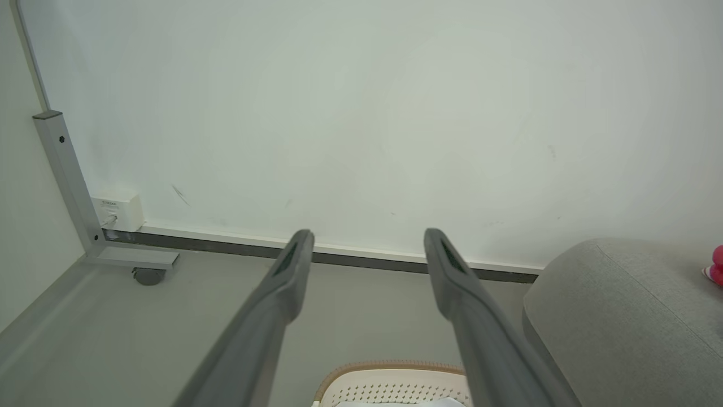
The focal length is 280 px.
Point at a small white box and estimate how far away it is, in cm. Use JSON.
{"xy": [116, 204], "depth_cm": 63.2}
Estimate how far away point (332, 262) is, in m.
0.81
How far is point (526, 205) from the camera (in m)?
0.75
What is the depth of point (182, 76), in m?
0.55
